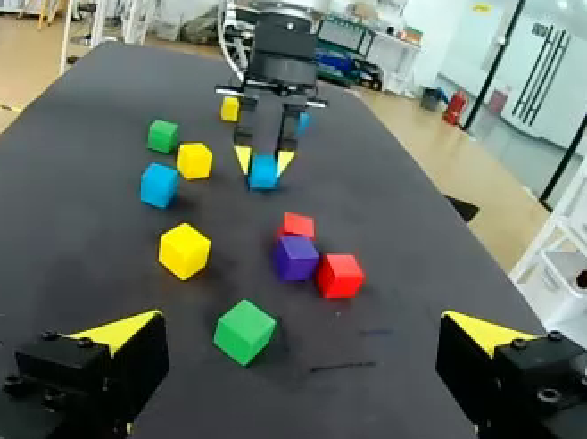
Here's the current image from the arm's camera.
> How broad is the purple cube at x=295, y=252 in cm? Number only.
4.1
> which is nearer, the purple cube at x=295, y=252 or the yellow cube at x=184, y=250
yellow cube
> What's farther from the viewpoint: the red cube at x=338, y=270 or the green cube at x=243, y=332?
red cube
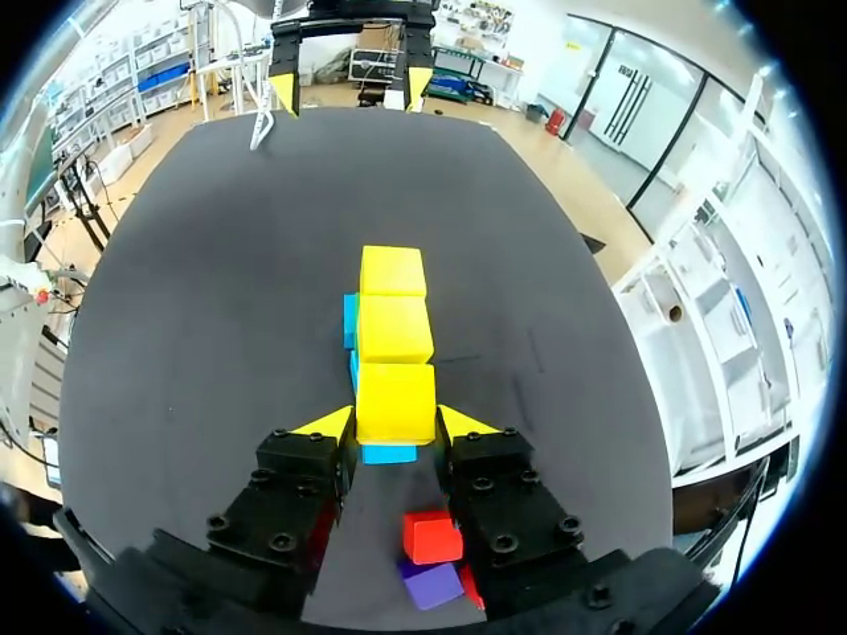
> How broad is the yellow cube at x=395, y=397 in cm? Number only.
3.0
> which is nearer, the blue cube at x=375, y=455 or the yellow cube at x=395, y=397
yellow cube
